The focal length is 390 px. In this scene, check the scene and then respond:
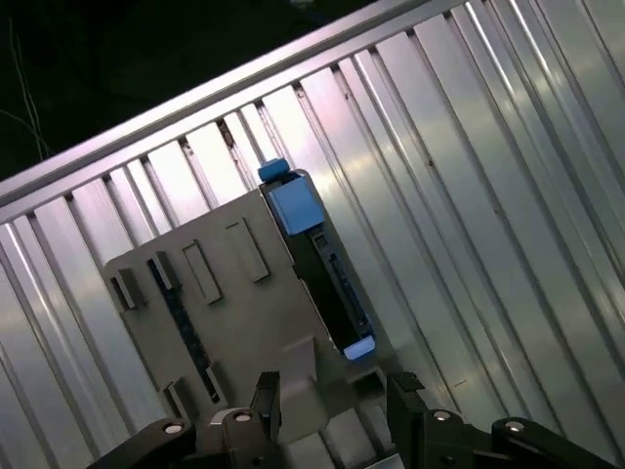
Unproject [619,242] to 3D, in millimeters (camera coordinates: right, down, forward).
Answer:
(295, 4, 365)

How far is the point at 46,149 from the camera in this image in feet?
3.94

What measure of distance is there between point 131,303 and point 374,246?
0.22 m

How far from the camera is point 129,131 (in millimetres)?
364

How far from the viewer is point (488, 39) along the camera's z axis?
1.212 ft

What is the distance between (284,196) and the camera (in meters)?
0.20

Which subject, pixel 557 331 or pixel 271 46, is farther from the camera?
pixel 271 46

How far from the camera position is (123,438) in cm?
36.0

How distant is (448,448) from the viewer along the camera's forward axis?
9.6cm

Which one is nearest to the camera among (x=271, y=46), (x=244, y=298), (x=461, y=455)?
(x=461, y=455)

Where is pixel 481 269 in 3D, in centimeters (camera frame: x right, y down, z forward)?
(16.3, 2.9, 36.7)

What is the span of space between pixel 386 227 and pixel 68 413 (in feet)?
1.13

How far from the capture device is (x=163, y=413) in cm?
35.2

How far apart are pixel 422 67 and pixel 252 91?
164 millimetres

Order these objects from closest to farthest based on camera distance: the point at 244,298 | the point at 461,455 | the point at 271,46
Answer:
the point at 461,455 → the point at 244,298 → the point at 271,46

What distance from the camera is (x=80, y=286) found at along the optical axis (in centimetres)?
36.2

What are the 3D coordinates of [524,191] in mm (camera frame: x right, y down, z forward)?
(204, -46, 366)

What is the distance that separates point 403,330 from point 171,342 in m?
0.21

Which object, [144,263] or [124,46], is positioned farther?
[124,46]

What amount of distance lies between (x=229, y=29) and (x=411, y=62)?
1.02 m

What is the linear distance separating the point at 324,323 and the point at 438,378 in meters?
0.21

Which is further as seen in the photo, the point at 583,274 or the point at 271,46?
the point at 271,46

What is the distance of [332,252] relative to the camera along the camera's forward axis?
8.19 inches
